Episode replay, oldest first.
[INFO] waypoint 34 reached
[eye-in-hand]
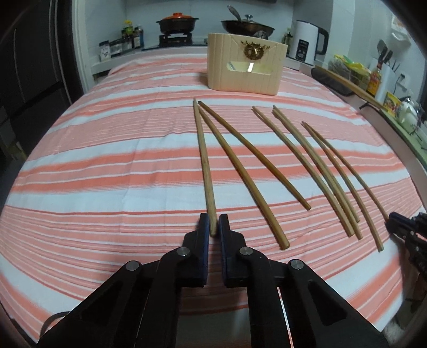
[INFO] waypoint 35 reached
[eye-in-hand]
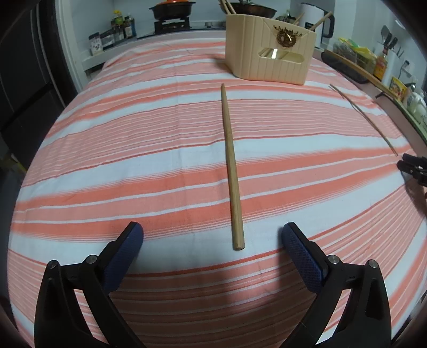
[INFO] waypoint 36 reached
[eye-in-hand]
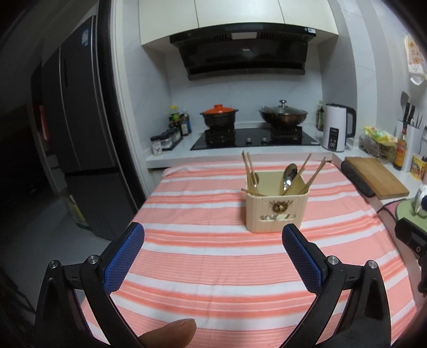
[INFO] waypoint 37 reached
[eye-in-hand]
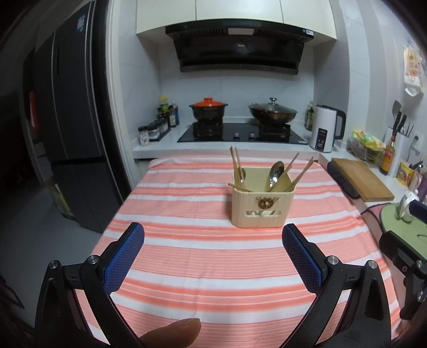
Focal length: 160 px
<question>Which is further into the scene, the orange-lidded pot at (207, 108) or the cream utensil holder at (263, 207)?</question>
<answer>the orange-lidded pot</answer>
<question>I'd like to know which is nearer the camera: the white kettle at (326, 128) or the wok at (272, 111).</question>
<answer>the white kettle</answer>
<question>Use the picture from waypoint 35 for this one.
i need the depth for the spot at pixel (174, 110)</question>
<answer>19 centimetres</answer>
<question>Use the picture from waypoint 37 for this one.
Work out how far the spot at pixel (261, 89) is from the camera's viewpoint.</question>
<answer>112 centimetres</answer>
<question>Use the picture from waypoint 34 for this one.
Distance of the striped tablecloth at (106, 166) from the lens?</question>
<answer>16 centimetres</answer>
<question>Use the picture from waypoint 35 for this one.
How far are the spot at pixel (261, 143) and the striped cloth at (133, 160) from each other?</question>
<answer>13 centimetres</answer>
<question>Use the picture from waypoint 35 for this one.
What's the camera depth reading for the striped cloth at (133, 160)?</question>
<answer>15 centimetres</answer>
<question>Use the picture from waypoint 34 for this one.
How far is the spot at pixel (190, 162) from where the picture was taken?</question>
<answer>17 centimetres</answer>
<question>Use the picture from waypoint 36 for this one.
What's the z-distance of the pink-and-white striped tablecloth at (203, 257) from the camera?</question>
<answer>38 centimetres</answer>
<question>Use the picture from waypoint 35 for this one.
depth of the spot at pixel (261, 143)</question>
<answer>16 centimetres</answer>
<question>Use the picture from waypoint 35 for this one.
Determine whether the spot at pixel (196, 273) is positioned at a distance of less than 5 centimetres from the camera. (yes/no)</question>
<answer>no</answer>
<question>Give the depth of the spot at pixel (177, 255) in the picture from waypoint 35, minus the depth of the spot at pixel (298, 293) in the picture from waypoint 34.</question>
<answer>5 centimetres</answer>
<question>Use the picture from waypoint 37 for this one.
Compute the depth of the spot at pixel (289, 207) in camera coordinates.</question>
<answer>39 centimetres</answer>
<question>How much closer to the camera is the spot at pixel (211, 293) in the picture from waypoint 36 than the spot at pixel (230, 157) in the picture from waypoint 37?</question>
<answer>48 centimetres</answer>
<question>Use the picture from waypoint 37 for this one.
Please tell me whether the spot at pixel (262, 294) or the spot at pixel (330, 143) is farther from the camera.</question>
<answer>the spot at pixel (330, 143)</answer>
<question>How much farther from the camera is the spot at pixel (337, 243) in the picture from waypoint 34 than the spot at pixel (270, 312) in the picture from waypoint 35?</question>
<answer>4 centimetres</answer>
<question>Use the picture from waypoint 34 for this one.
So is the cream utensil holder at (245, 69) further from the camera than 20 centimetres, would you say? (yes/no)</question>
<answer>yes</answer>
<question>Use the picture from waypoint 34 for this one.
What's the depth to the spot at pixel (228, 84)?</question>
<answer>30 centimetres</answer>
